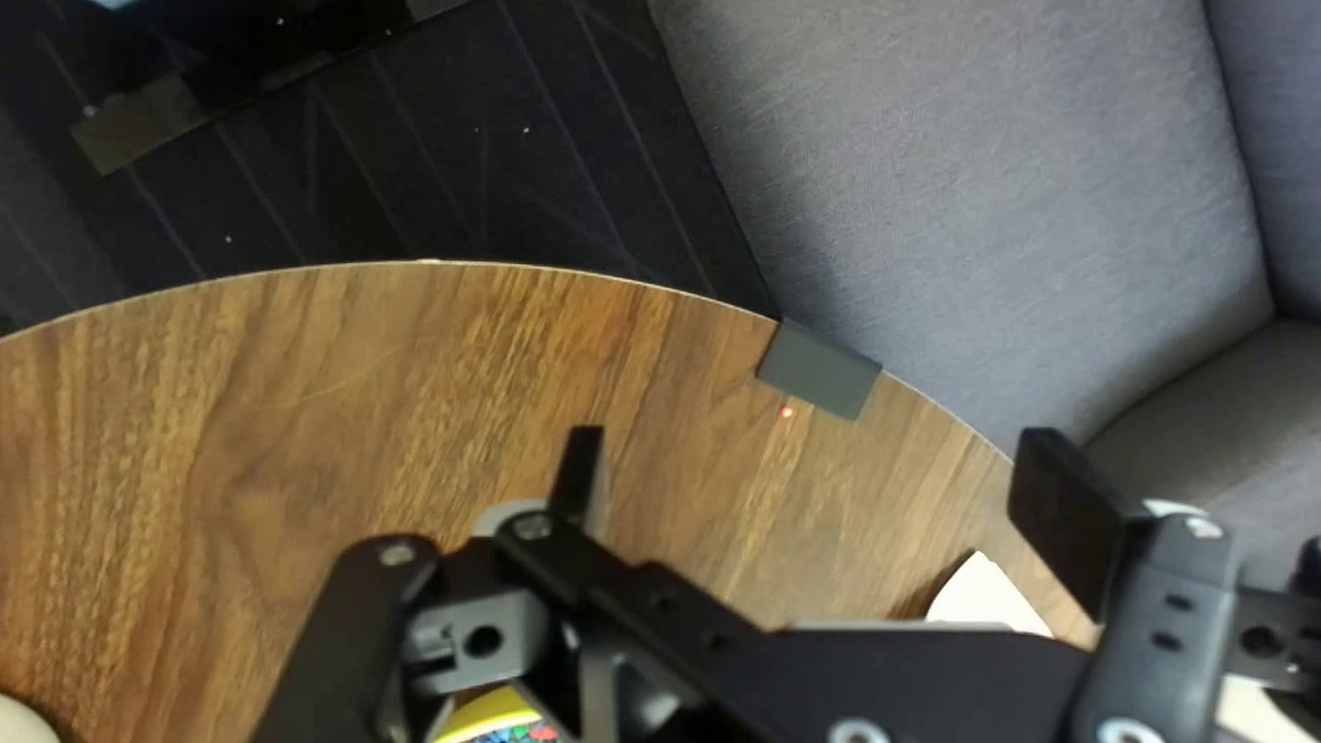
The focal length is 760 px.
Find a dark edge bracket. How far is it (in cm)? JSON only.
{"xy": [809, 367], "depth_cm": 31.0}
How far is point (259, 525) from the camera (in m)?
0.282
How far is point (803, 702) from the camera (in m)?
0.072
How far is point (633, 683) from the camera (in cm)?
9.7
